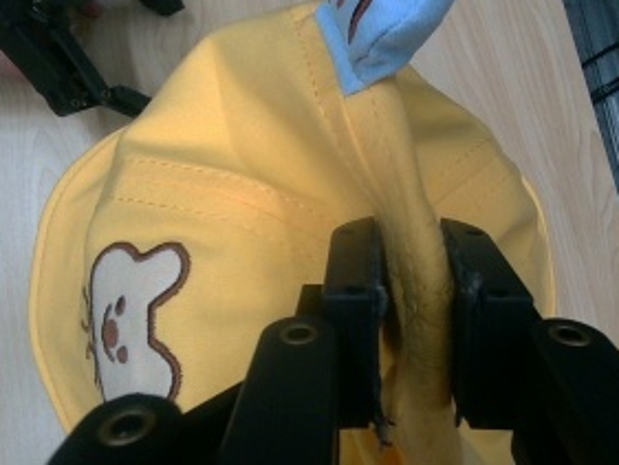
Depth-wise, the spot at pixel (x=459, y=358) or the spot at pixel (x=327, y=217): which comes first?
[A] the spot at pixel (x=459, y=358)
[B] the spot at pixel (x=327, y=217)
[A] the spot at pixel (x=459, y=358)

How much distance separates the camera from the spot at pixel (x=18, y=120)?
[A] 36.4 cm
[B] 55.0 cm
[A] 36.4 cm

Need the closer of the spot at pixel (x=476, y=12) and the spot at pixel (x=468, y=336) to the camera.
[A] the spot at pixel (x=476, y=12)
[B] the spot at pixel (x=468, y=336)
[B] the spot at pixel (x=468, y=336)

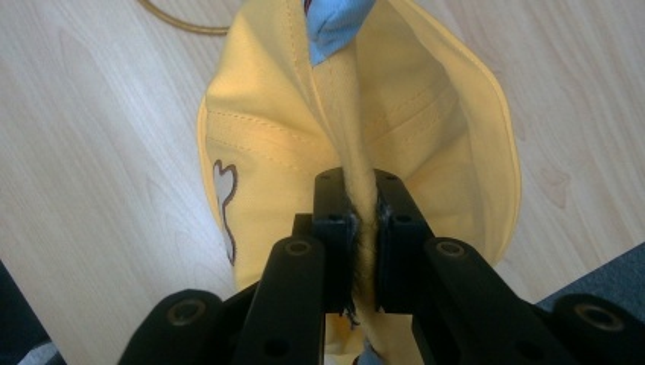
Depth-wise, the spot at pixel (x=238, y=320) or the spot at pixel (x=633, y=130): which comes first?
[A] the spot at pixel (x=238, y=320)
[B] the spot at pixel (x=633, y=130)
[A] the spot at pixel (x=238, y=320)

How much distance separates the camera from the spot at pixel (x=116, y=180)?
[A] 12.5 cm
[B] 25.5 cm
[B] 25.5 cm

